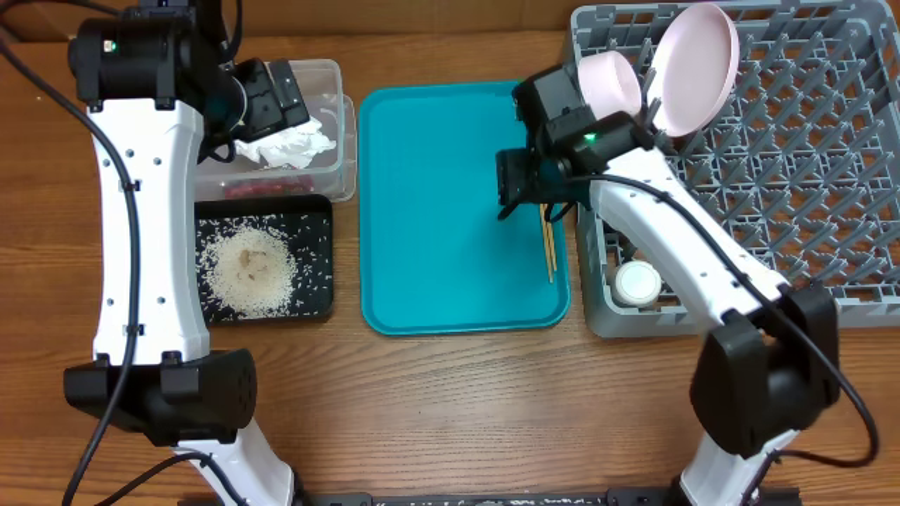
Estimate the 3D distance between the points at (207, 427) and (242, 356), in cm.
5.9
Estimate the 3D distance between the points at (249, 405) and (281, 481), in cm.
18.7
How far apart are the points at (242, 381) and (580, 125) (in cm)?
39.0
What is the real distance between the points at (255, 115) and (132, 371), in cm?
26.0
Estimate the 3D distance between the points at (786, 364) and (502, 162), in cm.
39.2
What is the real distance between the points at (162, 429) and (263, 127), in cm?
28.5
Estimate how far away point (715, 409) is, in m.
0.489
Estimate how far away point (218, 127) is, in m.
0.570
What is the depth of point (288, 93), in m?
0.631
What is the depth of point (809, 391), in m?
0.475
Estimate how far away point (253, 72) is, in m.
0.611
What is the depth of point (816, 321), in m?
0.443
